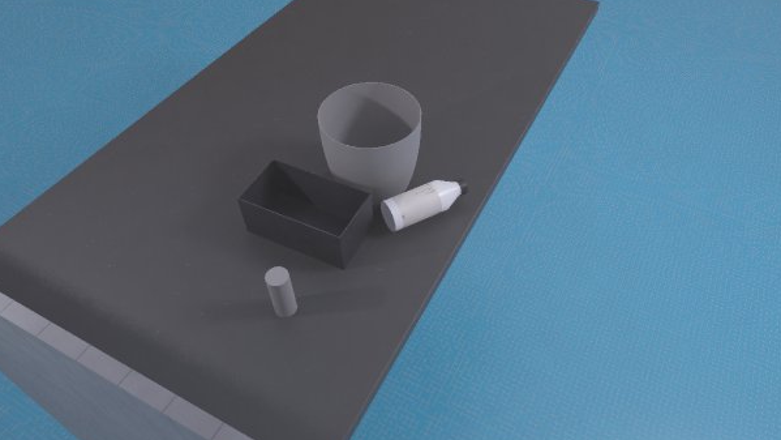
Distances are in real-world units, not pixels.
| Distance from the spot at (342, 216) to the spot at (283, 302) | 8.8 inches |
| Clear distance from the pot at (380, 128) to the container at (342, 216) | 0.8 inches |
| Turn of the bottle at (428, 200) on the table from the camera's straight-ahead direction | 64 deg |
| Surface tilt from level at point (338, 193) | 90 deg |
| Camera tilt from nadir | 40 deg |
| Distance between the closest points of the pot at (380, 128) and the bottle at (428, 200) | 0.6 inches |
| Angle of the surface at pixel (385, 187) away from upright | 10 deg |
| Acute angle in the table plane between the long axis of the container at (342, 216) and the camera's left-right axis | 26 deg |
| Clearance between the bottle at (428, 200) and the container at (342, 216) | 0.9 inches |
